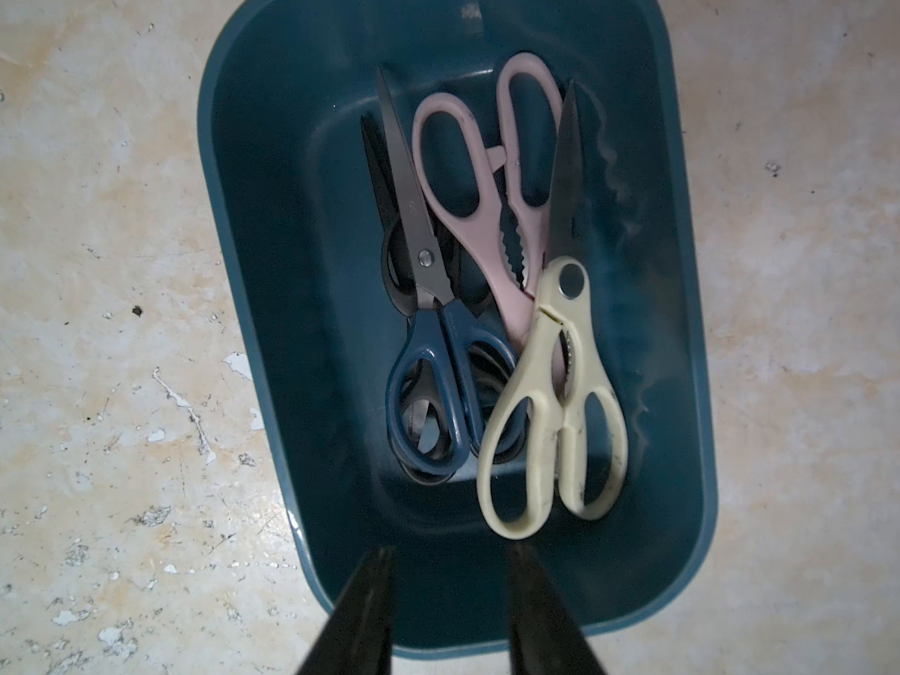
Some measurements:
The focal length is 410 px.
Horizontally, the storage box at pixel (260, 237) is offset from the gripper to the left.
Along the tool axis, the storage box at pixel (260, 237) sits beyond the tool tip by 9.8 centimeters.
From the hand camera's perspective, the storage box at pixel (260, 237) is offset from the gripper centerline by 5.0 centimeters up.
